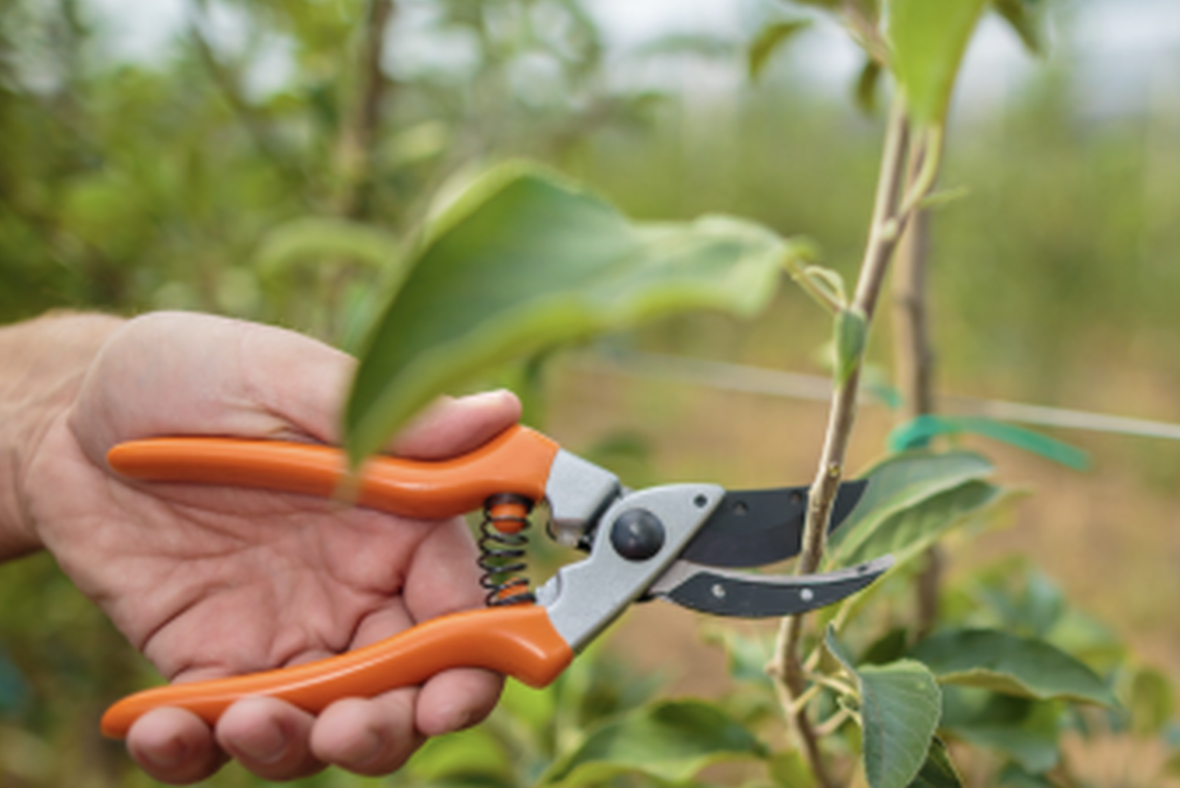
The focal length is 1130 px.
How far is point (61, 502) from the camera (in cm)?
33.9
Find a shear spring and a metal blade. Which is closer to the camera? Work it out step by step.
Shear spring: at (505, 551), depth ≈ 32.6 cm
Metal blade: at (761, 590), depth ≈ 26.7 cm
Compare the depths: 26.7 < 32.6
Answer: metal blade
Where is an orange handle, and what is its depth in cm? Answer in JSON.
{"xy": [376, 667], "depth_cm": 28.9}
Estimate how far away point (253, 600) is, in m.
0.342
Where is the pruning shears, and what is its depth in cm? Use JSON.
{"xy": [516, 611], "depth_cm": 29.0}
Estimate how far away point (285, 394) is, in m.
0.304
